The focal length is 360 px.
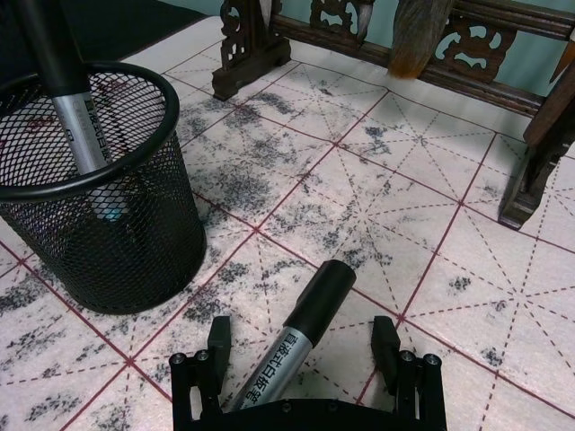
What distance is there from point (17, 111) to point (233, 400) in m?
0.168

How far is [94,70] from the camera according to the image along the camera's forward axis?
0.551 ft

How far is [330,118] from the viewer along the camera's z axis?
29.5 cm

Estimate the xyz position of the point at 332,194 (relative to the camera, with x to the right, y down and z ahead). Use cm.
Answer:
(3.2, -1.4, 24.1)

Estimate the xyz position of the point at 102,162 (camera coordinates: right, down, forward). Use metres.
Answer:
(-0.089, -0.026, 0.171)

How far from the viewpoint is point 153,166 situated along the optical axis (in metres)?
0.137

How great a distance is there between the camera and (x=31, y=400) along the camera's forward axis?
15.6 cm

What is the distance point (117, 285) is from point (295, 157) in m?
0.152

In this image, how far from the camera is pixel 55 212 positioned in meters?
0.122

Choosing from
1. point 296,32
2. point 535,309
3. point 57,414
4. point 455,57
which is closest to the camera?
point 57,414

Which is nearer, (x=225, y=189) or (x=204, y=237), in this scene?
(x=204, y=237)

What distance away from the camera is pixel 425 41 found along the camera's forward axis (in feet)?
0.680

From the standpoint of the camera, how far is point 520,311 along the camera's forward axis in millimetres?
187

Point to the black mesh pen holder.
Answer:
[99, 193]

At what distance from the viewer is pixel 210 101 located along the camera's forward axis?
312 millimetres

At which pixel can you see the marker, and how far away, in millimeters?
(301, 337), 164 millimeters

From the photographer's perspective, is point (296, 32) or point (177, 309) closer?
point (177, 309)

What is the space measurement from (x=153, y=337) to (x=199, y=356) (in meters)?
0.051

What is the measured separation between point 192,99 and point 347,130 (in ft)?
0.460
